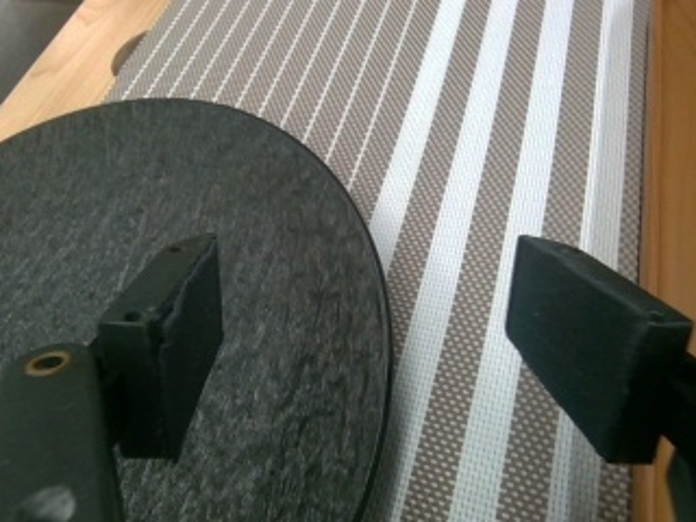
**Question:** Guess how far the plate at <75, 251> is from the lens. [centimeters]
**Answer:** 17.2 cm

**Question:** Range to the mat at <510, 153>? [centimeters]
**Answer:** 17.6 cm

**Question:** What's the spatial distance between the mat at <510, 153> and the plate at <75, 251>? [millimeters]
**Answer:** 166 mm

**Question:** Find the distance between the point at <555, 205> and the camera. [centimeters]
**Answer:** 16.3 cm

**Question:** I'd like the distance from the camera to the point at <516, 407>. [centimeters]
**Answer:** 13.5 cm

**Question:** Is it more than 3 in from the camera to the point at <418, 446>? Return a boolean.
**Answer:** true

